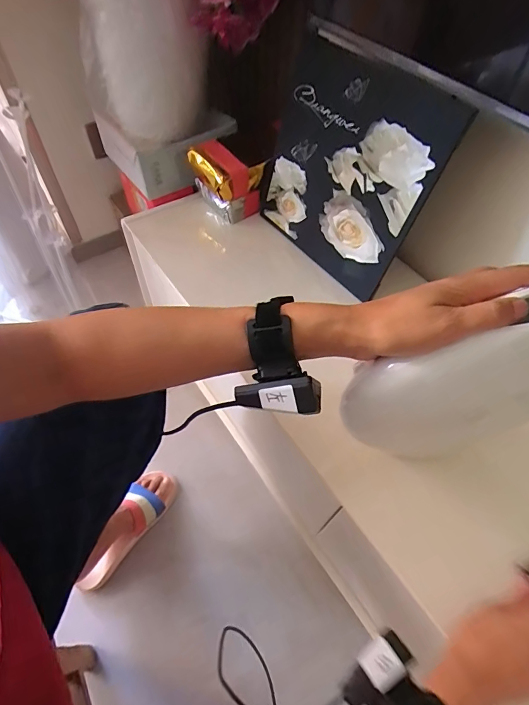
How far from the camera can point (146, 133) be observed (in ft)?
2.506

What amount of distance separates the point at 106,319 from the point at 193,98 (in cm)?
71.3

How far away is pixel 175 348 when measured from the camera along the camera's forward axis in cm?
31.7

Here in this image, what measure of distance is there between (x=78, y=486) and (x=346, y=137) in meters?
0.598

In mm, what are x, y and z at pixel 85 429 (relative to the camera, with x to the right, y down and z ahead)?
(-190, 81, 411)

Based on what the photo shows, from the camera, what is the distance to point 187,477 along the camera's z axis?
0.860m

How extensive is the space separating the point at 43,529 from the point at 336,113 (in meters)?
0.677

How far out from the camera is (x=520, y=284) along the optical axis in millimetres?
293

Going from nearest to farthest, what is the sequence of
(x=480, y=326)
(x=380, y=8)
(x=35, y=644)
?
(x=480, y=326)
(x=35, y=644)
(x=380, y=8)

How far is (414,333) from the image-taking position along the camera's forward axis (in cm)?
28.2

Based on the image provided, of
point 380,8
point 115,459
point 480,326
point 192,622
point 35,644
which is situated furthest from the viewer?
point 380,8

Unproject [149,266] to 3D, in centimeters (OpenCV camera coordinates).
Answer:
(-23.4, -17.5, 78.7)

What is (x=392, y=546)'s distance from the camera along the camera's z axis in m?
0.479

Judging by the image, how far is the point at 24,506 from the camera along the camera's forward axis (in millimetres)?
410

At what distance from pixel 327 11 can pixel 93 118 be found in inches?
20.35

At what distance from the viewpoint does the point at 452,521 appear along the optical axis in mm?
472

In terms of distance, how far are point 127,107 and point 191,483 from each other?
0.791 metres

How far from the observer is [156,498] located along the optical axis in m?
0.785

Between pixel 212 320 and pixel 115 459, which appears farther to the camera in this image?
pixel 115 459

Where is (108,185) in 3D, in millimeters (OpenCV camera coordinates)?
(-436, -467, 1081)

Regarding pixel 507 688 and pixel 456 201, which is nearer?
pixel 507 688

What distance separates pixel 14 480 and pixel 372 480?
1.342 ft

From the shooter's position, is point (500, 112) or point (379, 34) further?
point (379, 34)
